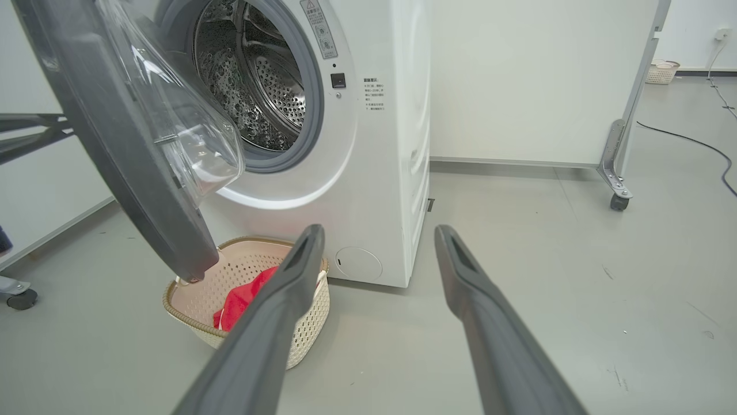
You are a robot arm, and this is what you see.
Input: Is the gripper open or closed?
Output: It is open.
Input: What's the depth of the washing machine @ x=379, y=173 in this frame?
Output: ~421 mm
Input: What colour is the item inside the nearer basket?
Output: Red.
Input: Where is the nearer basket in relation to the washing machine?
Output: The nearer basket is on the floor next to the front of the washing machine.
